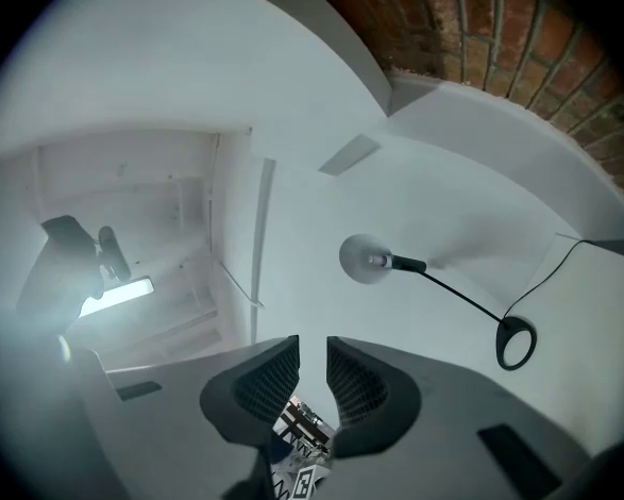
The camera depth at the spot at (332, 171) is 23 inches.
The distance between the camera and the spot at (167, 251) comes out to 57 inches.
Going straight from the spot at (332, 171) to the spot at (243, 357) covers 25 inches.
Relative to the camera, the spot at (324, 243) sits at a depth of 30 inches.
